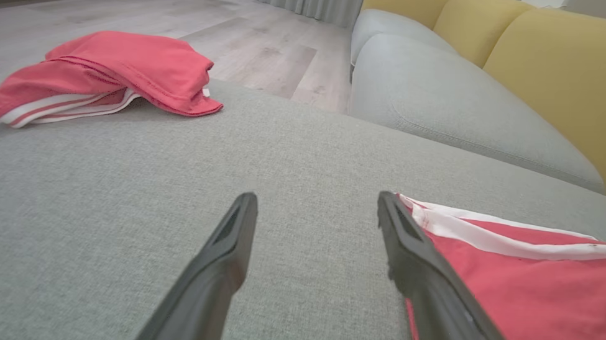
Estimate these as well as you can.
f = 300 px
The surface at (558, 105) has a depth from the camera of 0.919 m.
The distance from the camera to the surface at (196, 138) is 0.306 m.
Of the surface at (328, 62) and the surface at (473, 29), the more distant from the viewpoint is the surface at (328, 62).
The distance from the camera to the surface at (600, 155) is 0.720 m.
